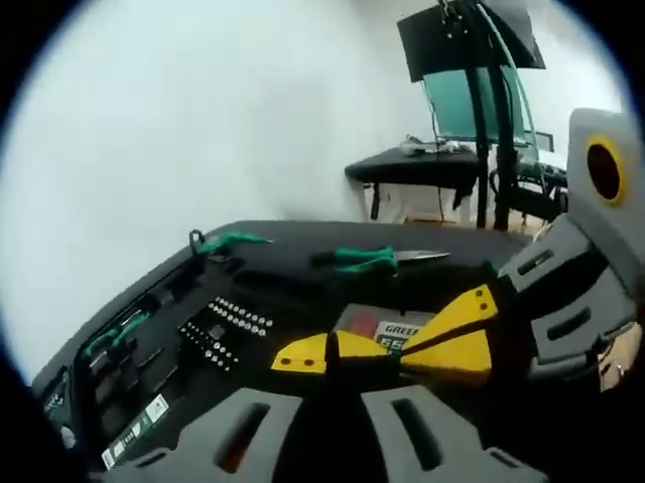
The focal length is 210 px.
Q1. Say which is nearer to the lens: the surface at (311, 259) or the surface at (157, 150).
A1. the surface at (311, 259)

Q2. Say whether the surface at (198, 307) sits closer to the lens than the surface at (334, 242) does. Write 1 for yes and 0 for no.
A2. 1

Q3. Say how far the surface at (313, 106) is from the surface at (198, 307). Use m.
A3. approx. 0.871 m

